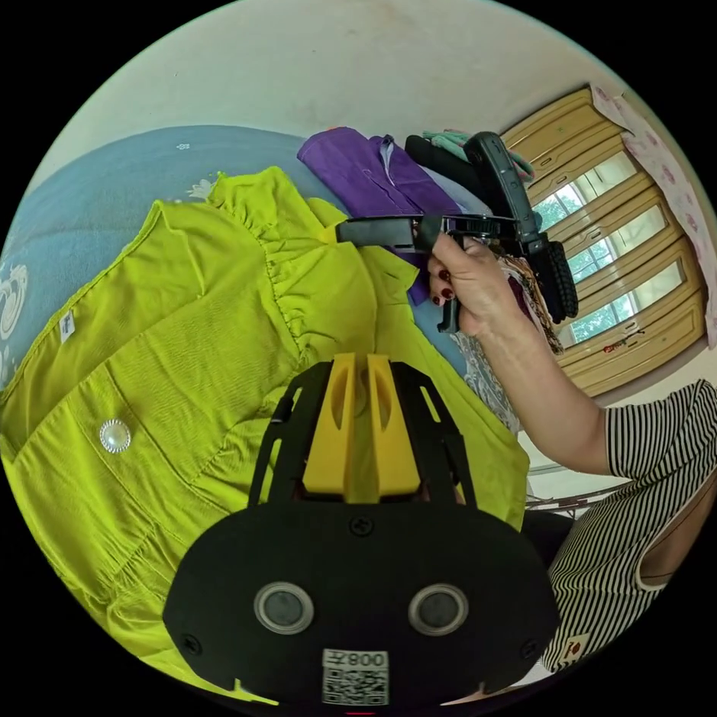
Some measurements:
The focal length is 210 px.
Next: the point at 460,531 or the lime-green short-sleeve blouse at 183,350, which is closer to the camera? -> the point at 460,531
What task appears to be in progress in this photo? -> A person appears to be arranging or folding a garment on a bed using hand-held grippers.
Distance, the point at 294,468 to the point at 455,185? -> 70 cm
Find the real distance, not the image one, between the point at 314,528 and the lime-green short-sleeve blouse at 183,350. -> 14 cm
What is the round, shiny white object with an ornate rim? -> A decorative pearl-like button
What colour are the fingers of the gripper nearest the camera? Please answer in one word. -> Yellow
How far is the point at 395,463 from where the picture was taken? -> 7 cm
